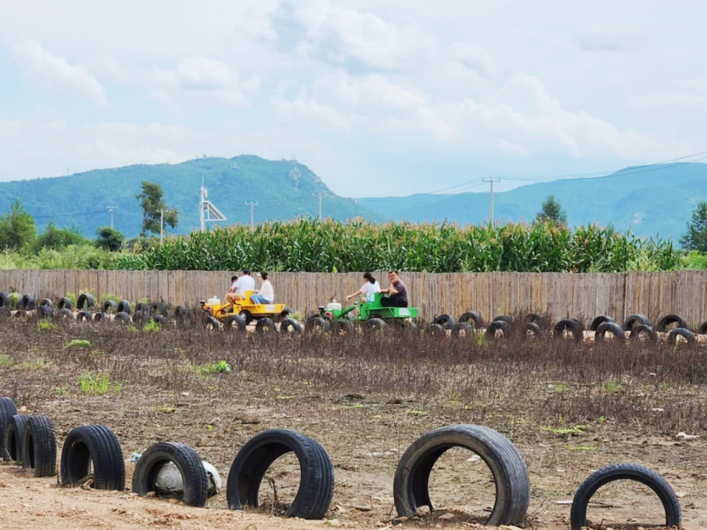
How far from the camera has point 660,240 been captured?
3244 cm

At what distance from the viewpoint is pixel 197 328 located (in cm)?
2495

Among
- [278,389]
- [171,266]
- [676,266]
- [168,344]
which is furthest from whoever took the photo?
[171,266]

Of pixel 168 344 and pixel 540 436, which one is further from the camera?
pixel 168 344

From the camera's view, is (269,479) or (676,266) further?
(676,266)

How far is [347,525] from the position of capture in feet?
22.4

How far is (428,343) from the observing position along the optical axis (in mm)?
20051

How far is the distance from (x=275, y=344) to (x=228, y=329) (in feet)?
12.8

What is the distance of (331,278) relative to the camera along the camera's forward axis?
32.6 m

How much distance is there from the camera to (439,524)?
263 inches

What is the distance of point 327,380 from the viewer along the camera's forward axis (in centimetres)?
1499

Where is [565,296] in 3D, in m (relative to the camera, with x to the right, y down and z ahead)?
(5.99, 0.89, 28.58)

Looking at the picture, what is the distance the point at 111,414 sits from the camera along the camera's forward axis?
11872mm

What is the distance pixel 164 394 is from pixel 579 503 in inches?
315

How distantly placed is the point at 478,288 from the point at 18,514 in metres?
23.8

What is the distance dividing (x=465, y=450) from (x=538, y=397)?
3.59 meters

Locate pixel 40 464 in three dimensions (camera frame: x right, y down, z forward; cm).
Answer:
(-267, 170, 857)

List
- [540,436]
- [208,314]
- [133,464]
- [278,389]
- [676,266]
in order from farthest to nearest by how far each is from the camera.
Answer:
[676,266] → [208,314] → [278,389] → [540,436] → [133,464]

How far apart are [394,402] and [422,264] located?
21.3 m

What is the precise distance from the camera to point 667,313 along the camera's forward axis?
27.4 meters

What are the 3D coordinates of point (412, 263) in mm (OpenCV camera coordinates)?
(2011, -37, 34184)

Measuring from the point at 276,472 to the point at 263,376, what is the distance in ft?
22.4

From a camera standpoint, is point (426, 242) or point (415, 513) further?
point (426, 242)
